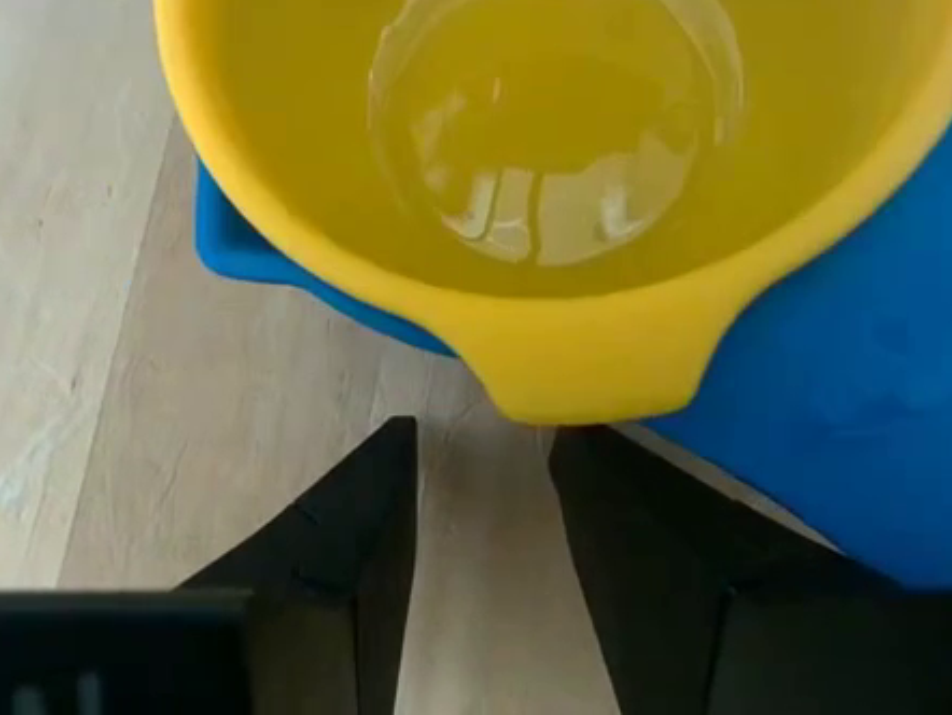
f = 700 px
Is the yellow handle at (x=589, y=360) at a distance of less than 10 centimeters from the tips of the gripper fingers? yes
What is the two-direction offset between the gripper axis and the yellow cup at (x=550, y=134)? right by 0.8 centimeters; up by 4.8 centimeters
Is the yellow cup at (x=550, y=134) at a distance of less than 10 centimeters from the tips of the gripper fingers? yes
